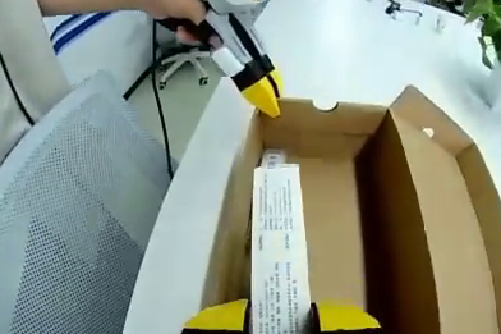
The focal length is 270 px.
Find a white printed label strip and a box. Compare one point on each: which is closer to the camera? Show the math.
White printed label strip: at (279, 282), depth: about 11.5 cm
Box: at (410, 243), depth: about 20.8 cm
Comparison: 11.5 < 20.8
Answer: white printed label strip
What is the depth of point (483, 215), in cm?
26.9
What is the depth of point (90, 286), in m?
0.224
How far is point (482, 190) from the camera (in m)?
0.281
